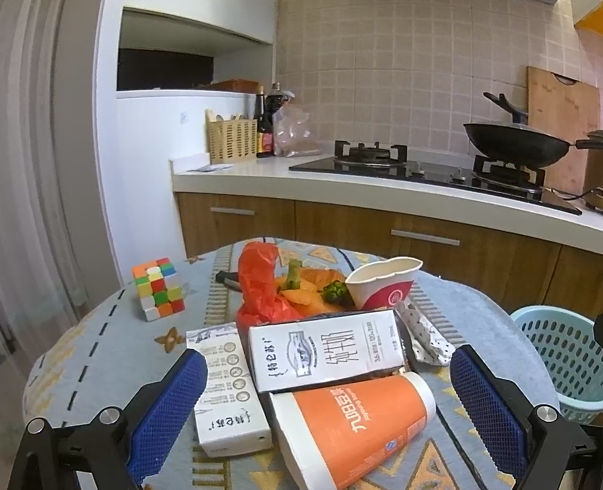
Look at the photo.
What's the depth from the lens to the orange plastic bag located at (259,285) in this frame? 29.6 centimetres
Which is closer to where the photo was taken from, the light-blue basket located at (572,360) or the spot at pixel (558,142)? The light-blue basket located at (572,360)
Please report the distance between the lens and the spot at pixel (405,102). 100.4 centimetres
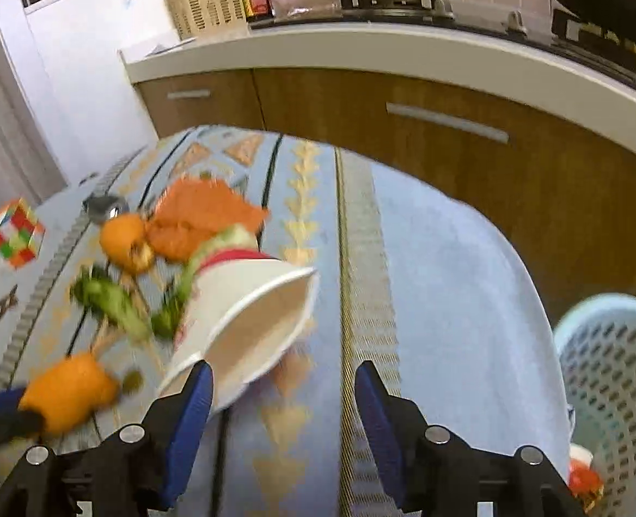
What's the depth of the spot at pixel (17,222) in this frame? 23.8 centimetres
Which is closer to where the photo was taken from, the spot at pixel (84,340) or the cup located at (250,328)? The cup located at (250,328)
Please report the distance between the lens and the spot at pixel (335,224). 24.2 centimetres
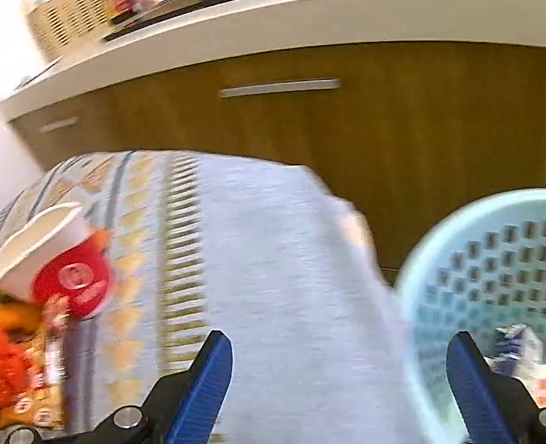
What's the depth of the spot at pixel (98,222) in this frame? 34.5 centimetres
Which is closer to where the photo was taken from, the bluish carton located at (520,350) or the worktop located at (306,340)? The worktop
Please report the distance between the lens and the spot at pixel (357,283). 22.1 centimetres
